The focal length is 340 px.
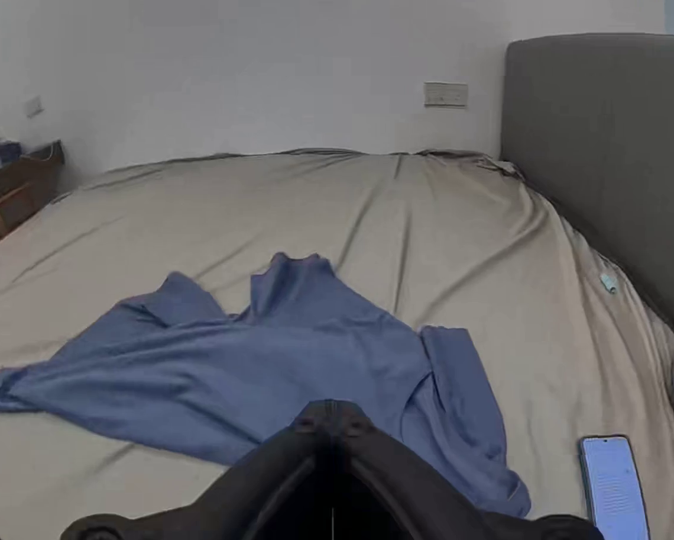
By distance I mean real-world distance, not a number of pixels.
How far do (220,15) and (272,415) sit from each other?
1.452 meters

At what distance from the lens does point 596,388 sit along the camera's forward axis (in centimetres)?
35.2

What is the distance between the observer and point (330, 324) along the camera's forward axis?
473 millimetres

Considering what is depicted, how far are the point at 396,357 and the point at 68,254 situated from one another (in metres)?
0.858

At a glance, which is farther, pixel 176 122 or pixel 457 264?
pixel 176 122

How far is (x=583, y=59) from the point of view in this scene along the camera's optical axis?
0.576 m

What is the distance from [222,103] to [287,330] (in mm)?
1218

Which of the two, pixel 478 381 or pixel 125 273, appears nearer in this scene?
pixel 478 381

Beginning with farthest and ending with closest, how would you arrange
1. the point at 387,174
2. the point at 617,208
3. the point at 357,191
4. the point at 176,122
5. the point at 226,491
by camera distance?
1. the point at 176,122
2. the point at 387,174
3. the point at 357,191
4. the point at 617,208
5. the point at 226,491

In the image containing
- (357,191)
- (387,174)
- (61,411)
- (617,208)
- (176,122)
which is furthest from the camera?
(176,122)

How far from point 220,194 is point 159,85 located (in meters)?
0.775

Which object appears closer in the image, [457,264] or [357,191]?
[457,264]

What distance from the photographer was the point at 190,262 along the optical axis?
2.156ft

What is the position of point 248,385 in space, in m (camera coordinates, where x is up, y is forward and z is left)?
(-0.138, 0.380, 0.106)

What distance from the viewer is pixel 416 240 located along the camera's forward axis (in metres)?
0.696

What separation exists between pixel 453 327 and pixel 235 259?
1.425ft

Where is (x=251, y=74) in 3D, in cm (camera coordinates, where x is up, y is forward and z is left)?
(80.5, 120.8, 35.1)

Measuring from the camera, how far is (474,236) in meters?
0.699

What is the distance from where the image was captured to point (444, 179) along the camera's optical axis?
104.5cm

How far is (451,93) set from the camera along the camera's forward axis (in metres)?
1.201

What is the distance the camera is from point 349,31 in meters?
1.098

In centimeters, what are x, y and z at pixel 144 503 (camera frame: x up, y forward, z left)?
(-24.2, 25.6, 19.8)

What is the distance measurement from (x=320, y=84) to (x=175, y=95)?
65.4cm
